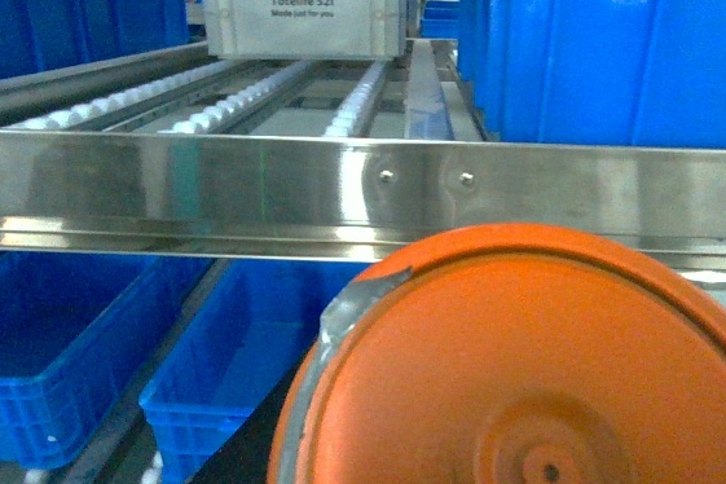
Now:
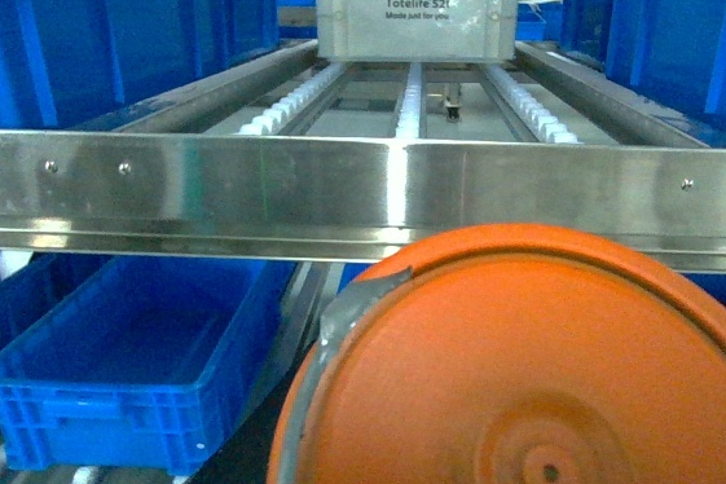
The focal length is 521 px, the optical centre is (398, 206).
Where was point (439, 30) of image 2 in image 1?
[325, 27]
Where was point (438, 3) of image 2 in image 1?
[322, 0]
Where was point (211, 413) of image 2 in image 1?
[63, 405]
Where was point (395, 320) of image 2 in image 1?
moved
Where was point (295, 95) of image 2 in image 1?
[140, 90]
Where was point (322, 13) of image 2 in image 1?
[210, 11]
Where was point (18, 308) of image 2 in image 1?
out of view
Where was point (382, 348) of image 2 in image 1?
moved
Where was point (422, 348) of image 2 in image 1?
moved
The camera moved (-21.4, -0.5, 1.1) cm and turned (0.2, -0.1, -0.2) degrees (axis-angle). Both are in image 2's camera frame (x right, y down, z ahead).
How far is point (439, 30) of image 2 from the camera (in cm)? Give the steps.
Same point in image 1: (325, 27)
Lens distortion: small
Corrected for the turn = (325, 27) rotated by (-0.2, 0.1, 0.2) degrees = (327, 29)
Parallax in x = 327 - 439 = -112 px
Pixels from centre = 327 - 398 = -71 px
Depth = (focal length * move right - pixels from centre * move ahead) / parallax = (521 * (-21.4) - (-71) * 1.1) / (-112) = (-11149.4 - (-78.1)) / (-112) = -11071.3 / (-112) = 98.9 cm
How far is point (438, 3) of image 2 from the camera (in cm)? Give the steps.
Same point in image 1: (322, 0)
Lens distortion: small
Corrected for the turn = (322, 0) rotated by (-0.2, 0.1, 0.2) degrees = (324, 2)
Parallax in x = 324 - 438 = -114 px
Pixels from centre = 324 - 398 = -74 px
Depth = (focal length * move right - pixels from centre * move ahead) / parallax = (521 * (-21.4) - (-74) * 1.1) / (-114) = (-11149.4 - (-81.4)) / (-114) = -11068 / (-114) = 97.1 cm
